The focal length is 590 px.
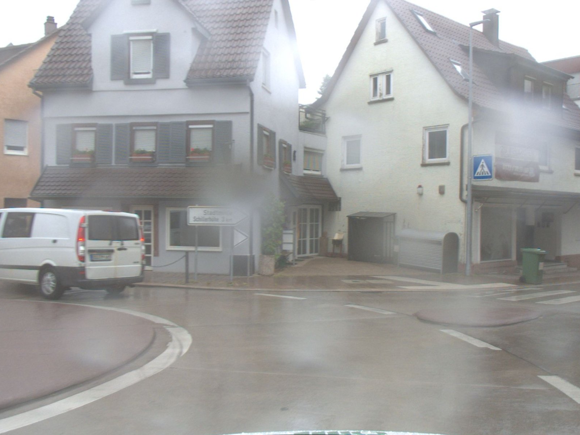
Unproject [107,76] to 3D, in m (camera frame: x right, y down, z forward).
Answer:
(-5.73, -4.23, 18.63)

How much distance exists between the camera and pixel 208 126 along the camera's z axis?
58.9 ft

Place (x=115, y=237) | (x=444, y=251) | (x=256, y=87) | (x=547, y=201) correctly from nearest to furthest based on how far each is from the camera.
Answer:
(x=115, y=237)
(x=256, y=87)
(x=444, y=251)
(x=547, y=201)

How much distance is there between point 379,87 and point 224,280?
33.7ft

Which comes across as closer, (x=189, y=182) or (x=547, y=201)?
(x=189, y=182)

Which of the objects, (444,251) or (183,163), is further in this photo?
(444,251)

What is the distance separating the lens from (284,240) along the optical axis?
832 inches

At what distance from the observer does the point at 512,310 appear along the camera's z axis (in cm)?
1086

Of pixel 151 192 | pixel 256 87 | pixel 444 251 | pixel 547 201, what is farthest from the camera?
pixel 547 201

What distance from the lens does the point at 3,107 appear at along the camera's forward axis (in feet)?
81.4

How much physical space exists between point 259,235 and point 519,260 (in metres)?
10.3

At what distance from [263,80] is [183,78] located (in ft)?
8.18

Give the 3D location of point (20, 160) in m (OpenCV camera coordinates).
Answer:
(-11.43, -2.32, 25.26)

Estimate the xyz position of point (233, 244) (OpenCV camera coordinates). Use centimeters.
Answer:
(-153, 70, 1603)

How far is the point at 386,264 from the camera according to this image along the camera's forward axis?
21.5 metres

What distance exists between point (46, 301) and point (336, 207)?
15.3 meters

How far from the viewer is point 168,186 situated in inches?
633

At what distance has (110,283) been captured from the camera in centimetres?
1218

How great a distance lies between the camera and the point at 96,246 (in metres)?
12.0

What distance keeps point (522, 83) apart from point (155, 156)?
14712 mm

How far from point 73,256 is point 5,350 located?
5689 millimetres

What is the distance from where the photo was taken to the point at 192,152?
17904 mm

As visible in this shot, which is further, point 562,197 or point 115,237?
point 562,197
